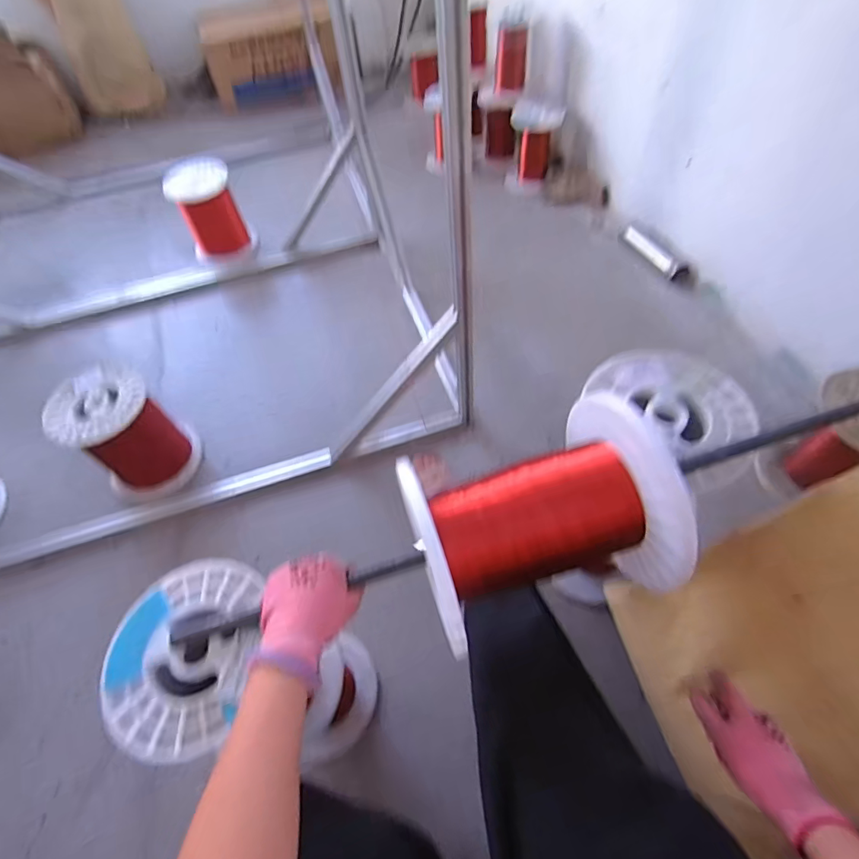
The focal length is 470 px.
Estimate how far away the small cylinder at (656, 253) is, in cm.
135.6
